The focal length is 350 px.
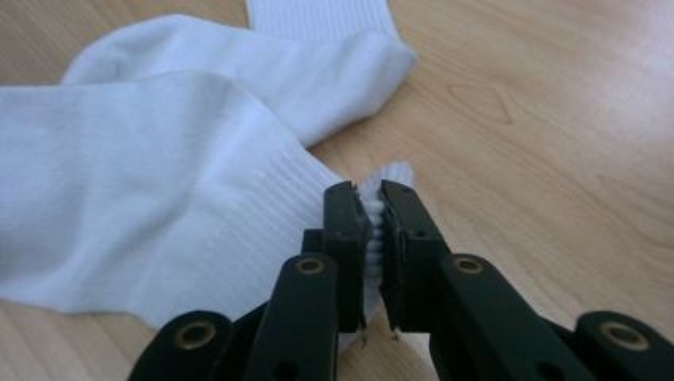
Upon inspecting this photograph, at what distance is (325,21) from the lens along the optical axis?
0.556ft

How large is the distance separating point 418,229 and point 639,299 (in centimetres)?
9.3

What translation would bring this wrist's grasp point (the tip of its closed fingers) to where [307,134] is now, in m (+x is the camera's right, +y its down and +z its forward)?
(-0.020, -0.028, 0.018)

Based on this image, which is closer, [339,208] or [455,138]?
[339,208]

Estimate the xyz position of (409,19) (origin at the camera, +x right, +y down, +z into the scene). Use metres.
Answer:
(0.037, -0.086, 0.173)

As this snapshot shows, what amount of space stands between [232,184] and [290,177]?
1.8 centimetres

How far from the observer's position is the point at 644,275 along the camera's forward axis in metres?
0.115

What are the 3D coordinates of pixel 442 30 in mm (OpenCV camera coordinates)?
(52, -78, 168)

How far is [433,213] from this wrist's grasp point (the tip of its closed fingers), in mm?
32

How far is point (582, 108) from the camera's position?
144 millimetres

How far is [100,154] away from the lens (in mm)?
105

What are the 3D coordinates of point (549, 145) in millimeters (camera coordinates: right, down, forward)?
(85, -18, 138)

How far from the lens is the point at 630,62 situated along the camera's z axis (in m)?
0.152

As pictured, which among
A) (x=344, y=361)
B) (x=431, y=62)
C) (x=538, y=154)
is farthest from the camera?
(x=431, y=62)

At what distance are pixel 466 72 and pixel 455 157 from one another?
0.046 m

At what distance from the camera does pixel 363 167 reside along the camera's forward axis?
0.140 metres

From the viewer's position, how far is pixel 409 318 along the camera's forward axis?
2.92 inches

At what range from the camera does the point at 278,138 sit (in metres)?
0.110

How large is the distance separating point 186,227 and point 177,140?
2.9 cm

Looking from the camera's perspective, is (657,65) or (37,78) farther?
(37,78)

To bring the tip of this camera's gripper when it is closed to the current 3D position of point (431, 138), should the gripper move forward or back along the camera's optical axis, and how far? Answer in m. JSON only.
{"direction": "forward", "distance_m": 0.031}

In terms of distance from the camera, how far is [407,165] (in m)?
0.132

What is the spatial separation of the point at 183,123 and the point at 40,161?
41 mm

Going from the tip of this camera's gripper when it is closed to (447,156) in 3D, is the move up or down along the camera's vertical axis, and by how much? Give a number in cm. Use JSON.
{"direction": "up", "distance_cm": 2.0}

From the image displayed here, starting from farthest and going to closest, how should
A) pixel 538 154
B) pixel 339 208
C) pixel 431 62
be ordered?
pixel 431 62 > pixel 538 154 > pixel 339 208

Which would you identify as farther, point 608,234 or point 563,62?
point 563,62

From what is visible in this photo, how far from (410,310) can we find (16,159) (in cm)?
11.8
